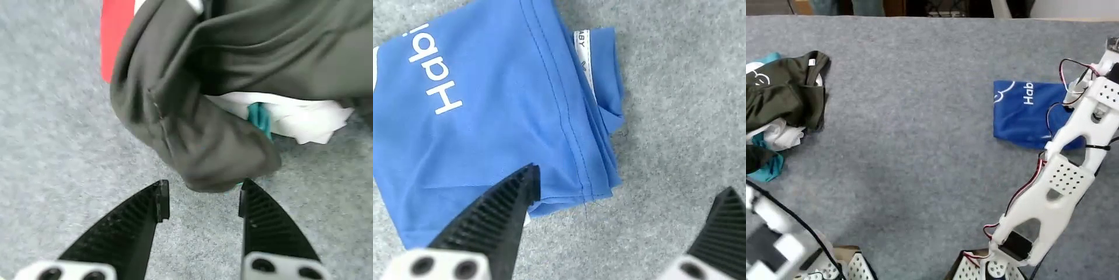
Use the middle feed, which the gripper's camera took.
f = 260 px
**Question:** How far away from the viewer does pixel (443, 156) sit (mm)? Leave out the unit.
**Answer:** 176

**Question:** Give me the depth of the folded blue shirt located at (490, 116). Answer in mm. Leave out the unit.
**Answer:** 169

**Question:** Where along the depth axis is pixel (656, 188), counting from the camera (mm)? Leave out the unit.
**Answer:** 198

**Question:** Which one is deeper in the image, pixel (694, 144) or pixel (452, 231)?
**Answer:** pixel (694, 144)

**Question:** closer to camera: pixel (569, 10) or pixel (516, 204)?
**Answer:** pixel (516, 204)

**Question:** Quick one: depth of pixel (477, 123) (mm)? Leave out the unit.
**Answer:** 170

**Question:** Between pixel (694, 144) and the folded blue shirt located at (490, 116), what's the distance (mm)? Leave out the unit.
**Answer:** 143

